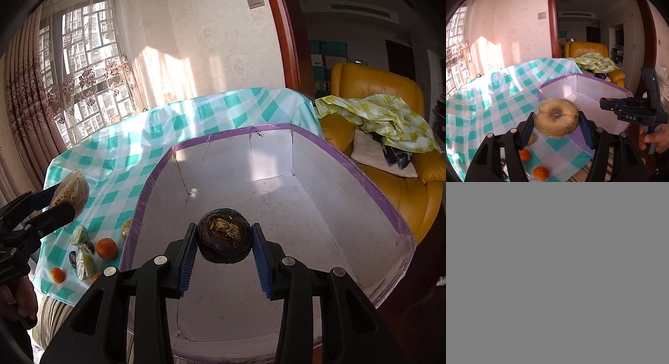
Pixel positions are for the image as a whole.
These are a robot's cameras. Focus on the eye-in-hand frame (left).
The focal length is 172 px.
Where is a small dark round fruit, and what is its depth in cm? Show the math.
Pixel: (224, 237)
Edges: (198, 238), (252, 233)
Span in pixels = sqrt((252 - 198)**2 + (238 - 233)**2) = 54 px
True span ~ 3.6 cm
Distance from the camera = focal length * true span / span in pixels = 172 * 3.6 / 54 = 11.5 cm
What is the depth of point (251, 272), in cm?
20.9
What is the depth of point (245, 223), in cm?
11.5
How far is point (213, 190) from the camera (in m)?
0.365
